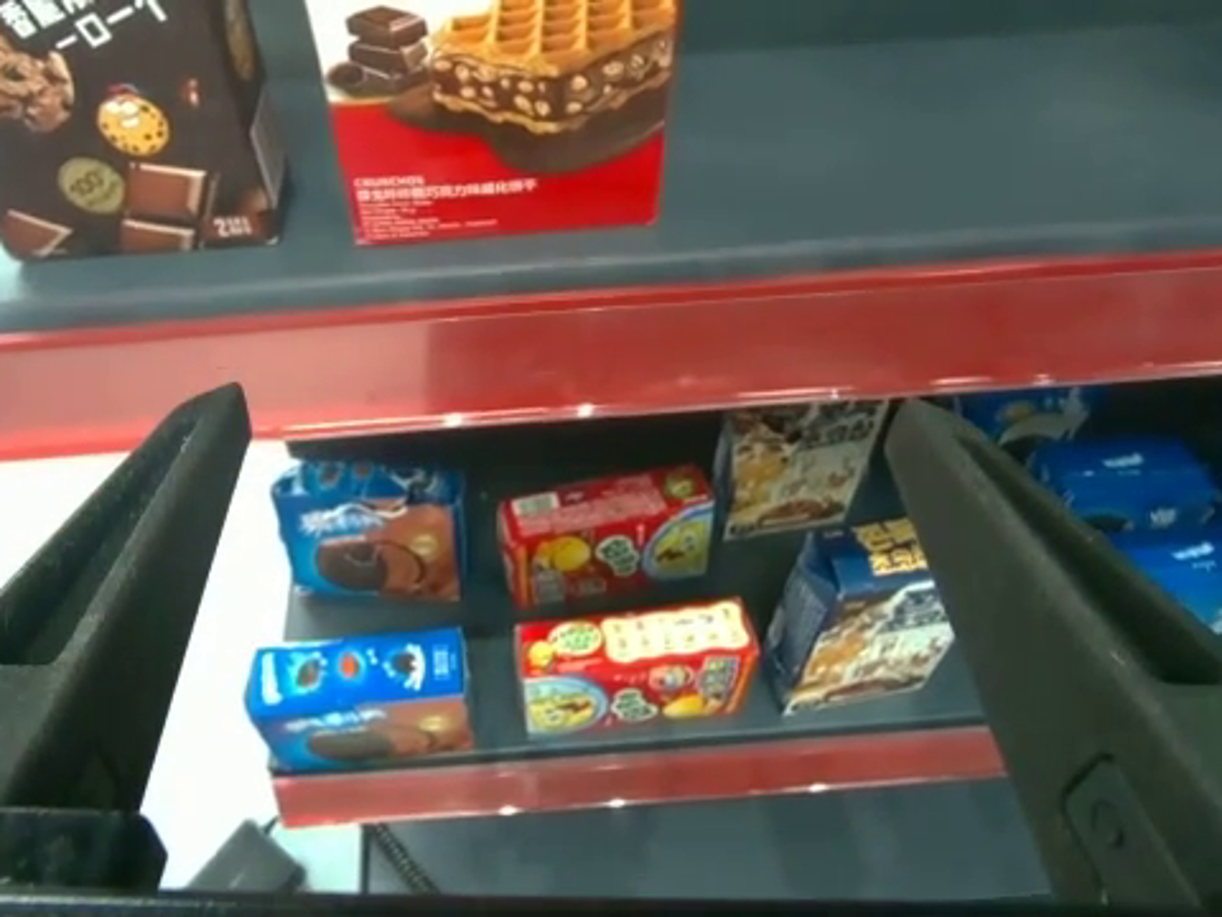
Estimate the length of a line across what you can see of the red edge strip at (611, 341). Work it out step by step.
Actual size ≈ 3.5 cm
Opposite edges: (608, 292), (617, 411)
Apparent size = √((617 − 608)² + (411 − 292)²) = 119 px
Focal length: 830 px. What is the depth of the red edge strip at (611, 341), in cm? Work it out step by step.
Depth = focal length × actual size ÷ apparent size = 830 × 3.5 ÷ 119 = 24.4 cm
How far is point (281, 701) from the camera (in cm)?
45.0
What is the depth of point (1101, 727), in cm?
8.0
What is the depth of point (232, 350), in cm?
22.5
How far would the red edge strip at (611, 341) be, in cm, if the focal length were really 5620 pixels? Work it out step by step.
Depth = focal length × actual size ÷ apparent size = 5620 × 3.5 ÷ 119 = 165.3 cm
